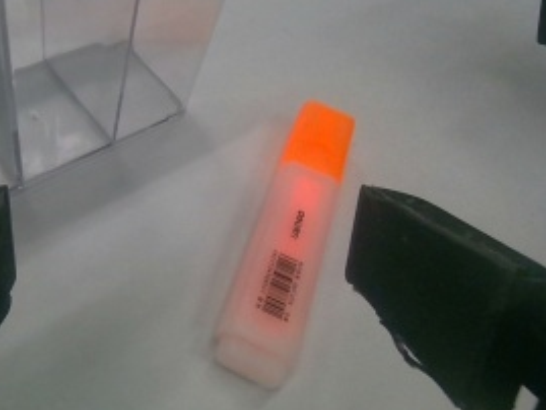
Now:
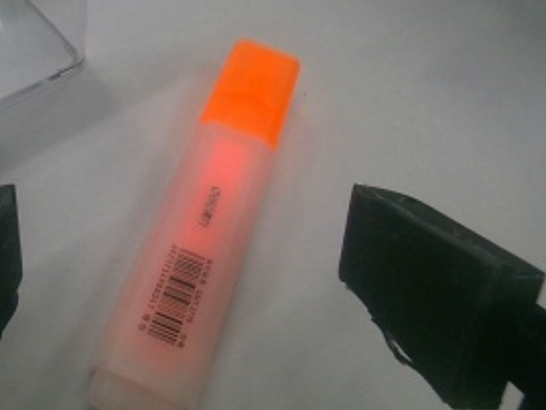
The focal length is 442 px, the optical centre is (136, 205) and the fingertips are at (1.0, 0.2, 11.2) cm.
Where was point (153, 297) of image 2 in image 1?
[263, 285]
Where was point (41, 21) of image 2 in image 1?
[151, 76]
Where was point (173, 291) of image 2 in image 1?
[277, 282]
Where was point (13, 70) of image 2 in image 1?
[133, 113]
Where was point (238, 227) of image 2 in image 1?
[318, 239]
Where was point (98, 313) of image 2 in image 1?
[213, 299]
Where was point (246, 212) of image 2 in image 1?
[323, 228]
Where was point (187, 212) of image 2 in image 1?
[282, 227]
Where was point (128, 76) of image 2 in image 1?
[219, 122]
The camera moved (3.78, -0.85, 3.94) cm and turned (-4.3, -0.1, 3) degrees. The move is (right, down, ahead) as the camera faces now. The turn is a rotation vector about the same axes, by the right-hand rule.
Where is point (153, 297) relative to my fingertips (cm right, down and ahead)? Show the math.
Same point in image 1: (263, 285)
Lens distortion: small
Corrected for the turn = (263, 285) rotated by (4.3, 0.1, -3) degrees = (266, 245)
Disparity in x = 266 - 153 = 113 px
Pixels from centre = 266 - 136 = 130 px
Depth = (focal length * move right - pixels from centre * move ahead) / disparity = (442 * 3.78 - 130 * 3.94) / 113 = (1670.76 - 512.2) / 113 = 1158.56 / 113 = 10.3 cm
Right of the camera = (x - centre x) * depth / focal length = (153 - 136) * 10.3 / 442 = 0.4 cm
Down from the camera = (y - centre y) * depth / focal length = (297 - 205) * 10.3 / 442 = 2.1 cm
Offset = (right, down, depth) - fingertips = (0.4, 2.1, 10.3) - (1.0, 0.2, 11.2) = (-0.6, 1.9, -0.9) cm
Between the fingers? maybe
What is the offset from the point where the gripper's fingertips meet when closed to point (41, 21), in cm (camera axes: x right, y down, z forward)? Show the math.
Same point in image 1: (151, 76)
Lens distortion: small
Corrected for the turn = (151, 76) rotated by (4.3, 0.1, -3) degrees = (144, 38)
Disparity in x = 144 - 41 = 103 px
Pixels from centre = 144 - 136 = 8 px
Depth = (focal length * move right - pixels from centre * move ahead) / disparity = (442 * 3.78 - 8 * 3.94) / 103 = (1670.76 - 31.52) / 103 = 1639.24 / 103 = 15.9 cm
Right of the camera = (x - centre x) * depth / focal length = (41 - 136) * 15.9 / 442 = -3.4 cm
Down from the camera = (y - centre y) * depth / focal length = (21 - 205) * 15.9 / 442 = -6.6 cm
Offset = (right, down, depth) - fingertips = (-3.4, -6.6, 15.9) - (1.0, 0.2, 11.2) = (-4.4, -6.8, 4.7) cm
Between the fingers? no
